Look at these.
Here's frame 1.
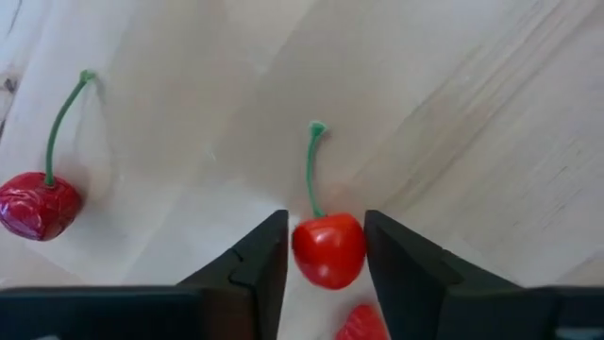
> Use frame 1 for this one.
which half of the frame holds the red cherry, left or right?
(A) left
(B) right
A
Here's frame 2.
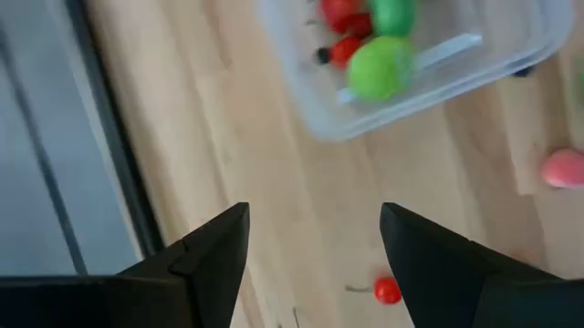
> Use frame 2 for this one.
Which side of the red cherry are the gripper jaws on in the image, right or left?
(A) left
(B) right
A
